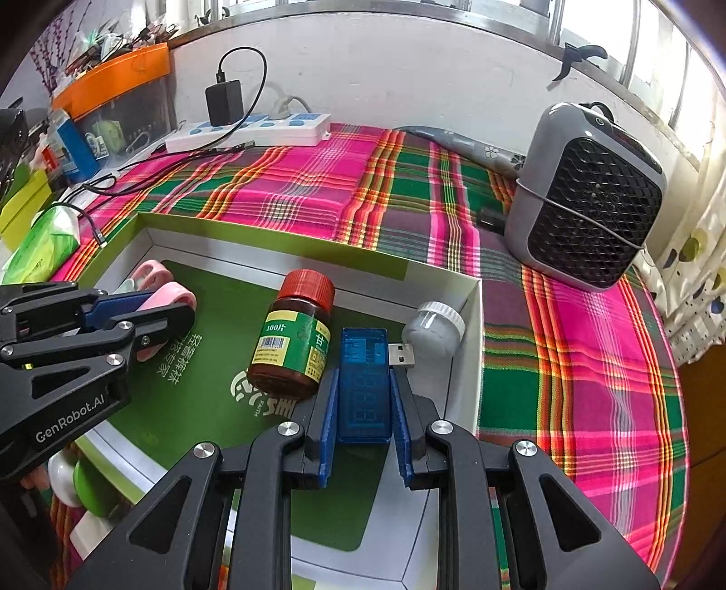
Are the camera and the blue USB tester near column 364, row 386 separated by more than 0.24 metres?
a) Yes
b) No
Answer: b
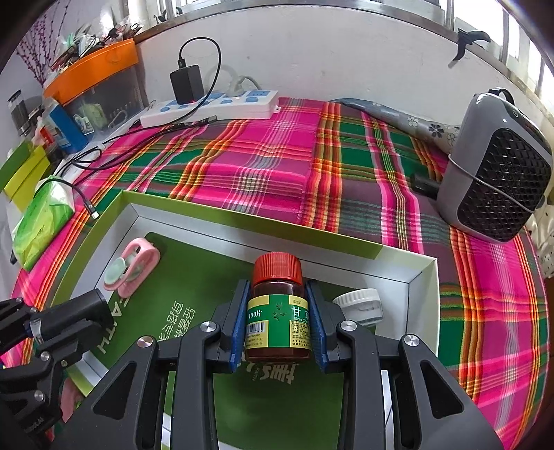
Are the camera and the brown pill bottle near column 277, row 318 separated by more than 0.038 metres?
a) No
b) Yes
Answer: b
